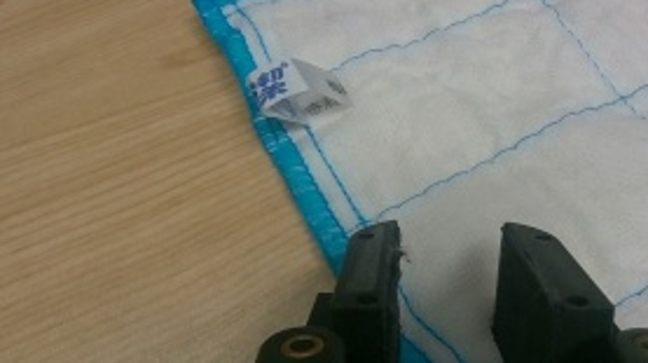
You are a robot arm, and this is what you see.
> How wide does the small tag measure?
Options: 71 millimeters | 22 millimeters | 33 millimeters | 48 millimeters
22 millimeters
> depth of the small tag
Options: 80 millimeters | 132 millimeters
132 millimeters
